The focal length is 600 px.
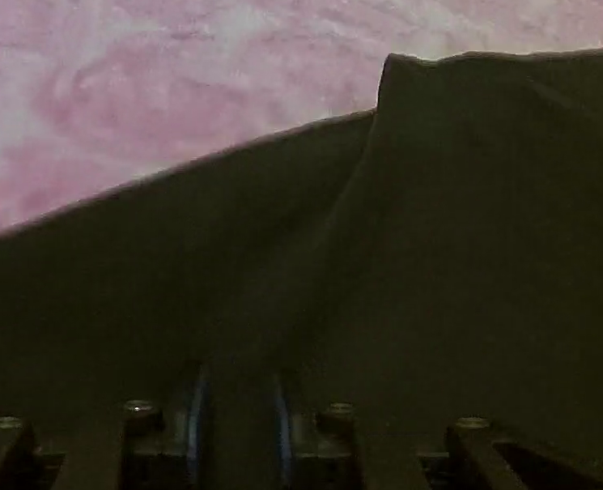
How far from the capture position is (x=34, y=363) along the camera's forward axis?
13.2cm

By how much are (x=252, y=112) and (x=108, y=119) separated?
0.216 feet

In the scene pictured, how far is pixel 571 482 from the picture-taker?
7.8 cm

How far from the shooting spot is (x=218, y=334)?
148 millimetres

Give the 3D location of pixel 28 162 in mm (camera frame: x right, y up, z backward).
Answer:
(-109, 33, -219)

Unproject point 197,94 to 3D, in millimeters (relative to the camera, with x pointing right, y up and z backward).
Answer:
(-48, 71, -269)

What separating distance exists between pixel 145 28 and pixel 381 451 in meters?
0.28

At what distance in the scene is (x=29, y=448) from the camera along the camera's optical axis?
0.279ft

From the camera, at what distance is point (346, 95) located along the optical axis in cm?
28.9

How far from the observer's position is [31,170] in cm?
21.7

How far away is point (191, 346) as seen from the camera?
14.5 cm

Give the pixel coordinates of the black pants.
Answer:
(545, 239)

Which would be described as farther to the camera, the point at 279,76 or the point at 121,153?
the point at 279,76

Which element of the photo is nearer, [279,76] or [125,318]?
[125,318]

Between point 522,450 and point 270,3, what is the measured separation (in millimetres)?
327

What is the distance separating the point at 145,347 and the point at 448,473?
0.08 m

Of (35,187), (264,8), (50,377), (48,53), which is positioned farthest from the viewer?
(264,8)

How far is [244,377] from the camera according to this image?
142 millimetres
